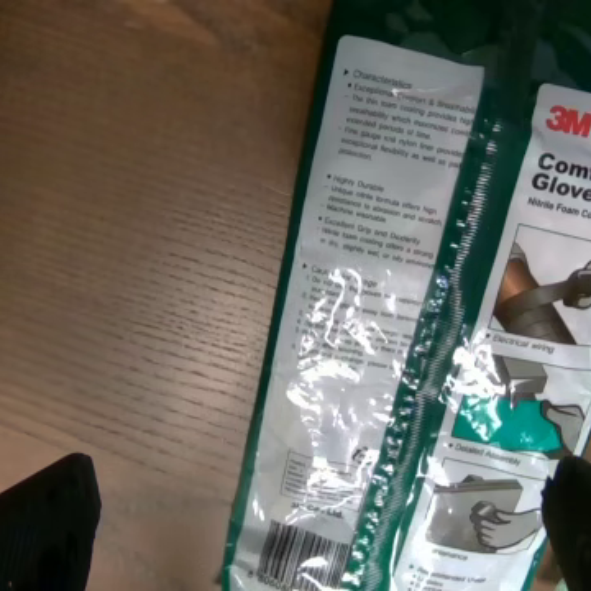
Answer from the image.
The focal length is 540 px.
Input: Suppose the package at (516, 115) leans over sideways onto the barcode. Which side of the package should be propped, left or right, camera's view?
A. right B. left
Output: B.
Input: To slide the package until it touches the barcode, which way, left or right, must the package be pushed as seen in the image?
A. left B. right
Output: A.
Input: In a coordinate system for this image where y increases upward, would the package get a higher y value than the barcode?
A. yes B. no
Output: A.
